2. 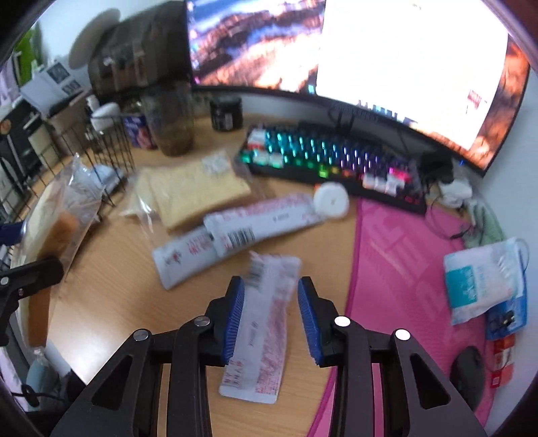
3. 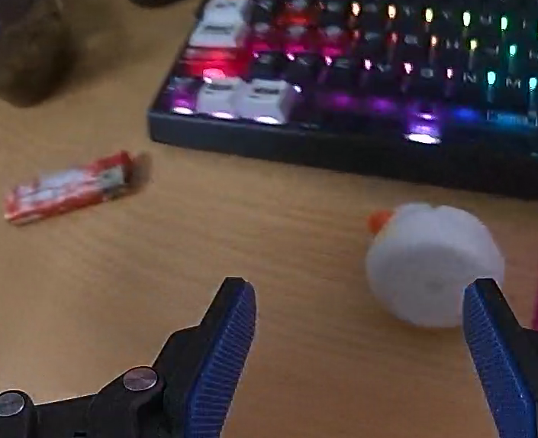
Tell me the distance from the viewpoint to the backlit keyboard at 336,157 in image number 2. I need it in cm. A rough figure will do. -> 29
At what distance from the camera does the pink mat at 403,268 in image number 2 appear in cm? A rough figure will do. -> 21
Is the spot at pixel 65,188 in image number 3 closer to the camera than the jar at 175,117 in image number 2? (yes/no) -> Yes
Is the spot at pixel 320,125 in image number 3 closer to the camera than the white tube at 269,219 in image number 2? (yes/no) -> Yes
